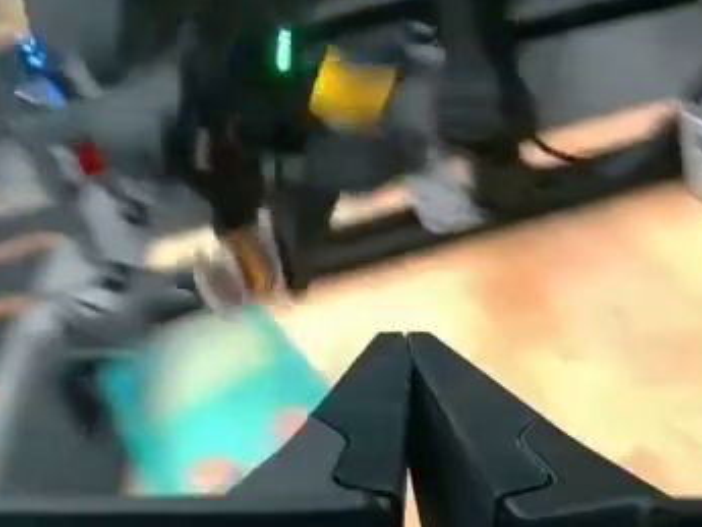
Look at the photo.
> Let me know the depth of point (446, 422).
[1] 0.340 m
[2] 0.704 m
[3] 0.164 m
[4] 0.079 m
[4] 0.079 m
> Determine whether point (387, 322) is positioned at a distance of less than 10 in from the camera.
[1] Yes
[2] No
[2] No
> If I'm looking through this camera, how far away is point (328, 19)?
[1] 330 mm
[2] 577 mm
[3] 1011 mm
[3] 1011 mm
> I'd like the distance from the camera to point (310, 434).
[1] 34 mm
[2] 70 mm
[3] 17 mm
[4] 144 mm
[2] 70 mm
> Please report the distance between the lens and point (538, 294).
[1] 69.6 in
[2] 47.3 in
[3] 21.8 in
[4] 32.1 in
[3] 21.8 in
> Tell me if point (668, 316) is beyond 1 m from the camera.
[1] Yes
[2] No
[2] No
